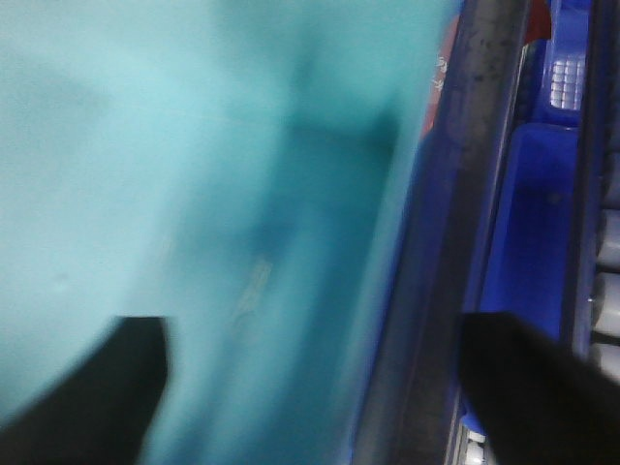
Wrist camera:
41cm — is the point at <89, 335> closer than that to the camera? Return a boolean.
true
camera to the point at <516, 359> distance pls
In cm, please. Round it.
Looks like 9cm.
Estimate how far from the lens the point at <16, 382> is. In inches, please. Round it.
Depth: 9in.
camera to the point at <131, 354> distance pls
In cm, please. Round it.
Roughly 9cm.
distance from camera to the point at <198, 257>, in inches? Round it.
Around 9in.
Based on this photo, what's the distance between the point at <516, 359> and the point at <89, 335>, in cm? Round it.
They're about 21cm apart.
